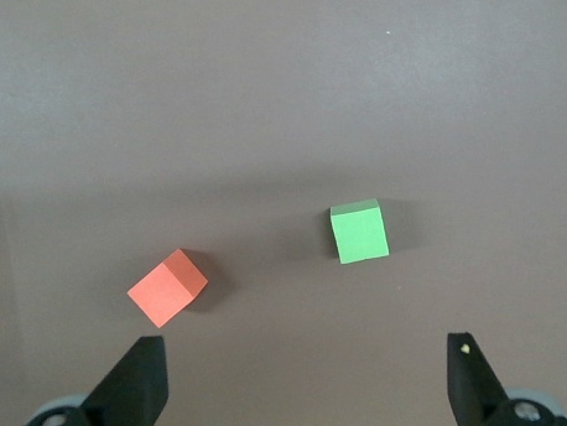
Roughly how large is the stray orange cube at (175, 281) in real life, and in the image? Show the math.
Actual span ≈ 8.3 cm
Edge pixels: (142, 311), (195, 265)
Apparent span = √((195 − 142)² + (311 − 265)²) = 70 px
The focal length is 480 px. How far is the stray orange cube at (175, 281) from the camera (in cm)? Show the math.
Depth = focal length × actual span / apparent span = 480 × 8.3 / 70 = 56.9 cm
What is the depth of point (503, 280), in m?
0.628
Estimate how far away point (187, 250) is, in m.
0.631
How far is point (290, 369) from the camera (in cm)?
64.9
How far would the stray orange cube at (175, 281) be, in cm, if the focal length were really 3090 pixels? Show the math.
Depth = focal length × actual span / apparent span = 3090 × 8.3 / 70 = 366.4 cm
